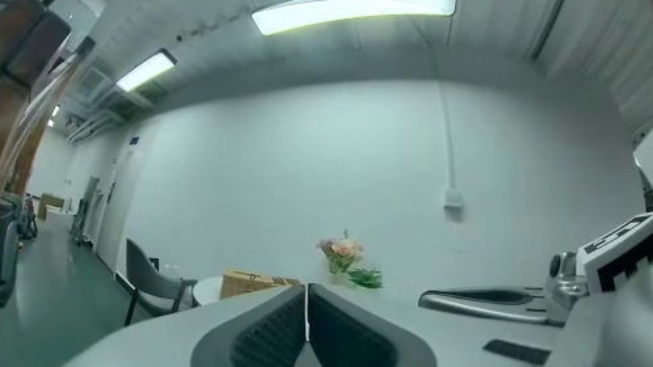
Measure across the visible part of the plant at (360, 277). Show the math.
Actual size: about 15.9 cm
Opposite edges: (348, 276), (381, 279)
Apparent size = sqrt((381 - 348)^2 + (279 - 276)^2) = 33 px
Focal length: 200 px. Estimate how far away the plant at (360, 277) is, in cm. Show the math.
Distance = focal length * actual size / apparent size = 200 * 15.9 / 33 = 96.4 cm
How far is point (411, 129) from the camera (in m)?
1.156
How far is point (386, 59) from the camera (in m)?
1.374
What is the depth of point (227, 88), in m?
1.952
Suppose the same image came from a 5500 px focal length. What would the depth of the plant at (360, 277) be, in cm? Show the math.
Distance = focal length * actual size / apparent size = 5500 * 15.9 / 33 = 2650.0 cm
